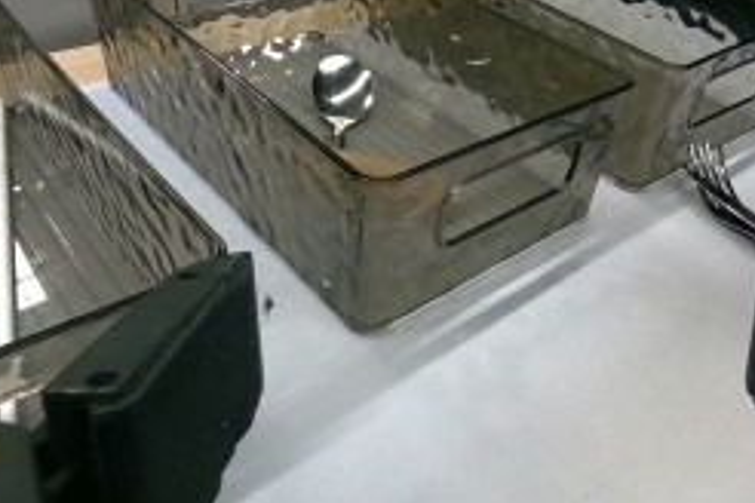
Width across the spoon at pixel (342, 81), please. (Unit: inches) 1.2 inches.
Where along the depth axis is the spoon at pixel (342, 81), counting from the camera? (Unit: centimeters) 37.9 centimeters.
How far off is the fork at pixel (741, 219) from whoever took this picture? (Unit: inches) 13.9 inches.
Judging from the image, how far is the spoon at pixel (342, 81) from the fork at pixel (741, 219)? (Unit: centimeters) 23.2 centimeters.
